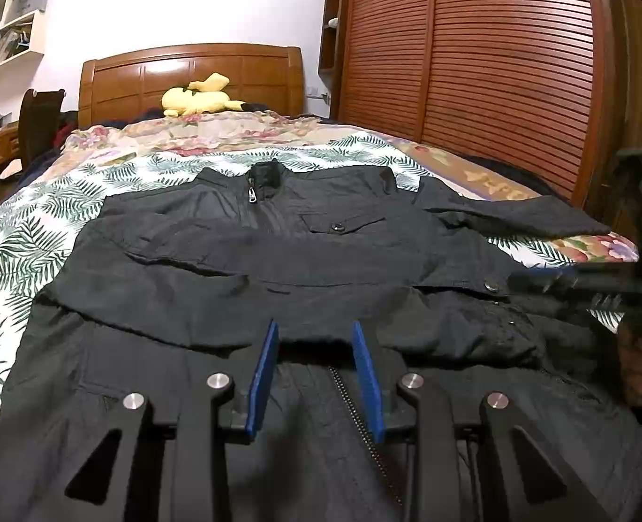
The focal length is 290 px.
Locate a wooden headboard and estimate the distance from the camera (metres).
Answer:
(192,76), 1.324 metres

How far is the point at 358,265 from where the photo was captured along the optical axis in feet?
0.88

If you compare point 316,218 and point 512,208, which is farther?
point 512,208

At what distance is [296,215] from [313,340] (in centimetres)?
23.6

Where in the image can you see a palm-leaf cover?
[0,263]

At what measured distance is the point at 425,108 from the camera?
0.97 meters

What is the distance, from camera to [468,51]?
0.70 meters

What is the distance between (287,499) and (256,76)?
1.92 metres

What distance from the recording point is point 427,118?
973mm

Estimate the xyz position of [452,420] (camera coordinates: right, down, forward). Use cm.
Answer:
(3.4, 4.1, 6.1)

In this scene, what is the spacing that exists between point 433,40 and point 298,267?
1100 mm

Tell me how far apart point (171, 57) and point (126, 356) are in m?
1.83

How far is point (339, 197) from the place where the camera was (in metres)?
0.44

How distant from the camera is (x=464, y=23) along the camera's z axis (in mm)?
653

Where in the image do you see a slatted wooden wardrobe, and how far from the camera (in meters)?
[483,57], 0.658 meters

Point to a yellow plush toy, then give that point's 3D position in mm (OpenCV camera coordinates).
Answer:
(197, 101), at (-658, -845, 1267)

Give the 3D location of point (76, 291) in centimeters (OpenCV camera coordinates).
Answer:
(-22.3, 3.0, 19.1)

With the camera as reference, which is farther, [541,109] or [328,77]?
[328,77]

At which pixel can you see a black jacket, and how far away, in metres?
(272, 263), 0.272 metres

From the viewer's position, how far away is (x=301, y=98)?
67.52 inches

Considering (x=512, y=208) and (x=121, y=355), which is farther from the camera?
(x=512, y=208)

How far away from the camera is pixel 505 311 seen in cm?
21.1
